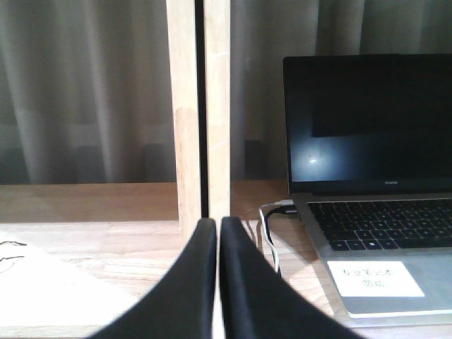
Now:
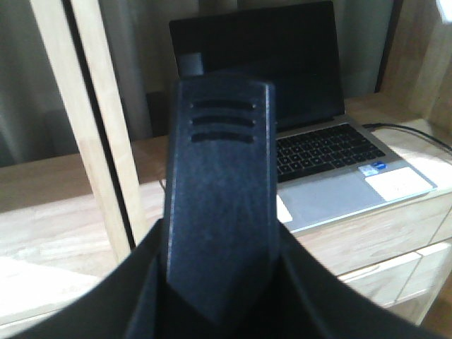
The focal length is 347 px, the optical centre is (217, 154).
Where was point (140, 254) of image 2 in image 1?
on the gripper
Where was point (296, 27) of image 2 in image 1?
[429, 77]
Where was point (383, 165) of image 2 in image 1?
out of view
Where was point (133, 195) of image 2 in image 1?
[221, 199]
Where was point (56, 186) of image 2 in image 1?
[138, 207]
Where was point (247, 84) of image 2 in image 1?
moved
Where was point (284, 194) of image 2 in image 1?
[410, 263]
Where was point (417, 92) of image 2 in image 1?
out of view
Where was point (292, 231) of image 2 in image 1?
[424, 310]
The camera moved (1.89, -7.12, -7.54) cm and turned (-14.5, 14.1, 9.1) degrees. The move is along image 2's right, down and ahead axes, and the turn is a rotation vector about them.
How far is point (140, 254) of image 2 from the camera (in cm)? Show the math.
In image 1: it moves with the camera, so can't triangulate
Depth ≈ 8.7 cm
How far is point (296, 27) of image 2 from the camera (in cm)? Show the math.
In image 1: (429, 77)
Lens distortion: small
Corrected for the turn = (429, 77) rotated by (14.5, -14.1, -9.1) degrees = (319, -35)
Parallax in y = -35 − 27 = -62 px
Pixels from centre = -35 − 154 = -189 px
Depth = (focal length × move down − pixels from centre × move ahead) / parallax = (347 × (-7.12) − (-189) × (-7.54)) / (-62) = (-2470.64 − 1425.06) / (-62) = -3895.7 / (-62) = 62.8 cm
